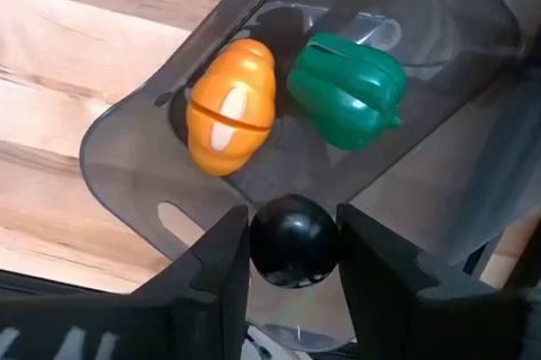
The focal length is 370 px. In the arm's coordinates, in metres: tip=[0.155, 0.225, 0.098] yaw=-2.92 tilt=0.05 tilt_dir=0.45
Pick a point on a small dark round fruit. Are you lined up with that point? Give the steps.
Small dark round fruit: pixel (294, 228)
Where the gripper would land: (298, 219)
Error right in the image ~ -0.002 m
Error up in the image ~ 0.008 m, ignoring height (the point only appears below the landing spot because of the viewpoint)
Image right, in the arm's axes = (cos(yaw), sin(yaw)) = (cos(-2.92), sin(-2.92)) = (-0.976, -0.220)
Image up, in the arm's axes = (-sin(yaw), cos(yaw)) = (0.220, -0.976)
Move = error right * image right + error up * image up = -0.002 * (-0.976, -0.220) + 0.008 * (0.220, -0.976) = (0.004, -0.007) m
Goal = tip + move = (0.155, 0.225) + (0.004, -0.007) = (0.159, 0.218) m
Distance to move = sqrt(0.004**2 + (-0.007)**2) = 0.008 m
Lined up (within 0.02 m)? 0.008 < 0.02, so yes
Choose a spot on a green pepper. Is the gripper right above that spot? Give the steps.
Green pepper: pixel (346, 79)
Where the gripper would land: (298, 219)
Error right in the image ~ 0.023 m
Error up in the image ~ 0.032 m
Image right, in the arm's axes = (cos(yaw), sin(yaw)) = (cos(-2.92), sin(-2.92)) = (-0.976, -0.220)
Image up, in the arm's axes = (-sin(yaw), cos(yaw)) = (0.220, -0.976)
Move = error right * image right + error up * image up = 0.023 * (-0.976, -0.220) + 0.032 * (0.220, -0.976) = (-0.015, -0.036) m
Goal = tip + move = (0.155, 0.225) + (-0.015, -0.036) = (0.140, 0.189) m
Distance to move = sqrt((-0.015)**2 + (-0.036)**2) = 0.039 m
Lined up (within 0.02 m)? 0.039 >= 0.02, so no
